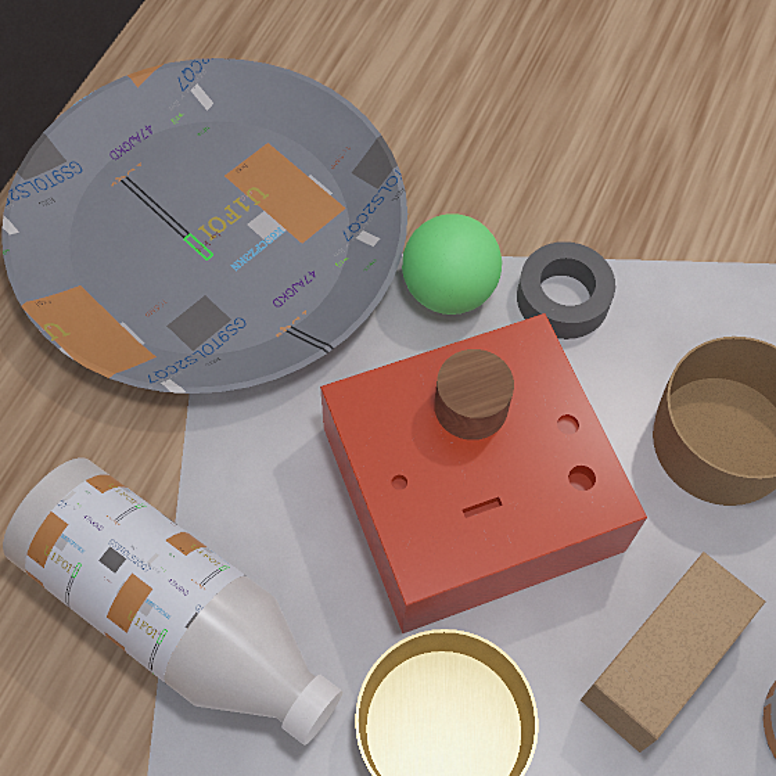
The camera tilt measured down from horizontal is 64°.
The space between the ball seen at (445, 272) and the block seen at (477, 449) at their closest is 3 cm.
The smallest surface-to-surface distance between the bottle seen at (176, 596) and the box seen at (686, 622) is 12 cm.
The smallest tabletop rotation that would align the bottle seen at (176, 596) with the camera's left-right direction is 36°.
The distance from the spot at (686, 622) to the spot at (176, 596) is 24 cm.
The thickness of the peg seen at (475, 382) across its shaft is 4 cm.
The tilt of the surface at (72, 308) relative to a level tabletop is 30°.
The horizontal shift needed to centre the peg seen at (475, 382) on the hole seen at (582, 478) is 7 cm.
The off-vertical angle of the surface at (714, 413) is 90°.
